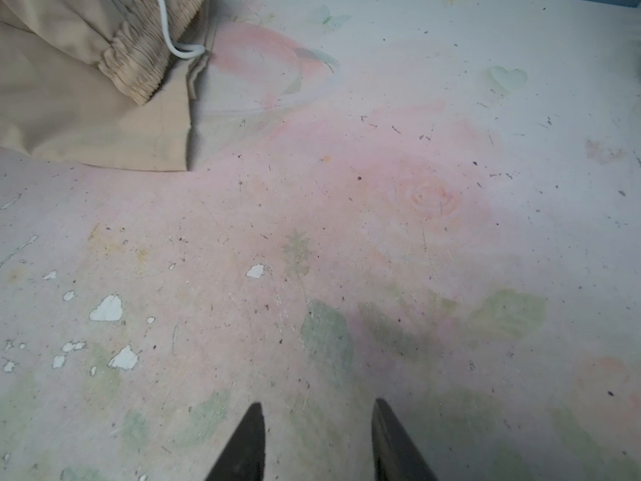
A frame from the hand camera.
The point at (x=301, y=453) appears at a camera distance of 0.155 m.
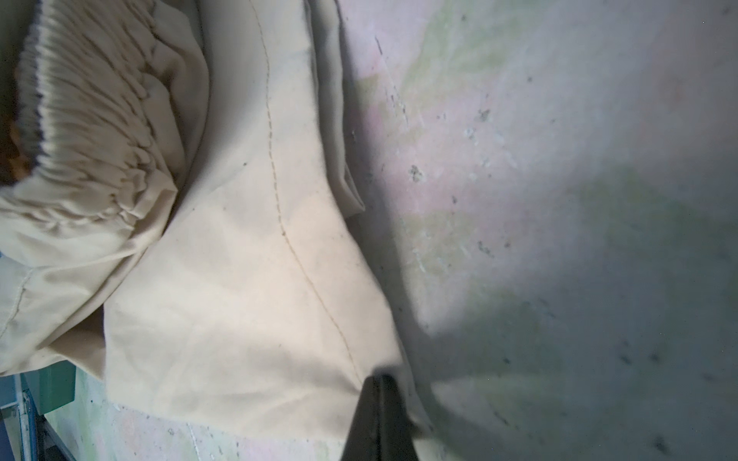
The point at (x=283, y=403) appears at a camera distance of 0.116 m.
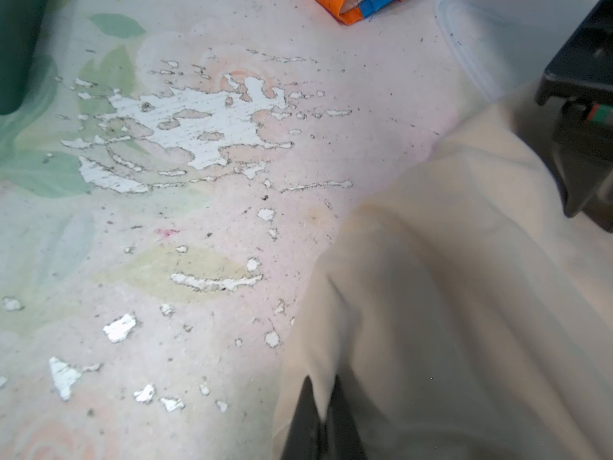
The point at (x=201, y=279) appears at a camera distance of 0.121 m.
